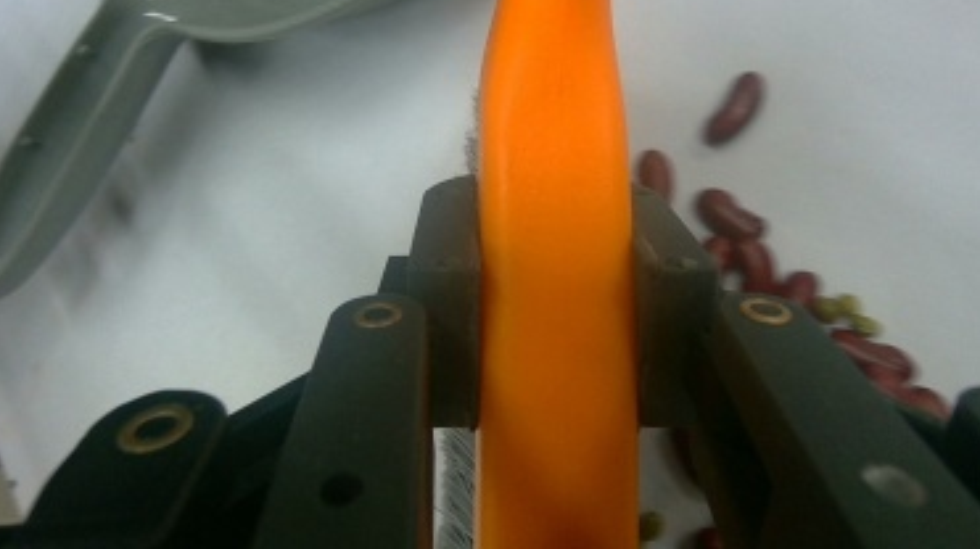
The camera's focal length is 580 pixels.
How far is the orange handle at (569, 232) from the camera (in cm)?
7.1
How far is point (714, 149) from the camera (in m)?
0.129
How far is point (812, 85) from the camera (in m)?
0.123
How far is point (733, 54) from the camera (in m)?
0.131
